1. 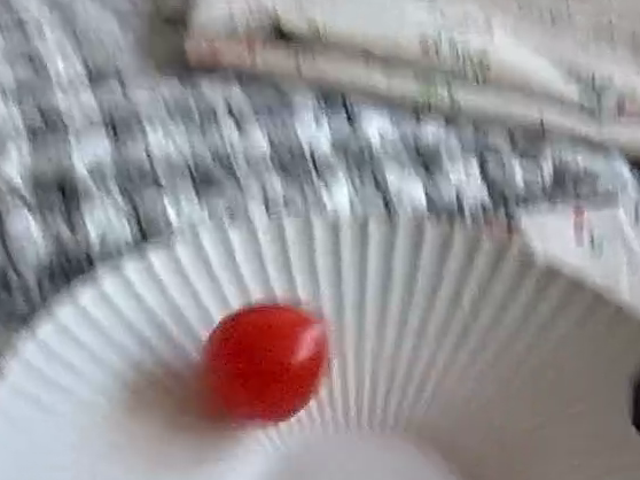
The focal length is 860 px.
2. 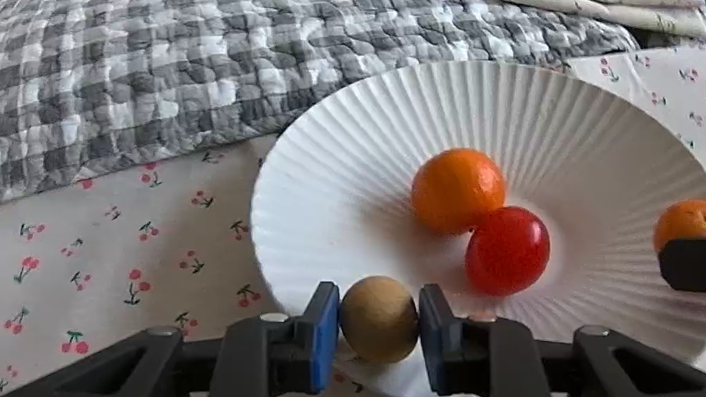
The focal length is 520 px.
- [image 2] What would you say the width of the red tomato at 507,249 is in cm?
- 4 centimetres
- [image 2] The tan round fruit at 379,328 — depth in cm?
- About 13 centimetres from the camera.
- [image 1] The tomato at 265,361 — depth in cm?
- 25 centimetres, roughly.
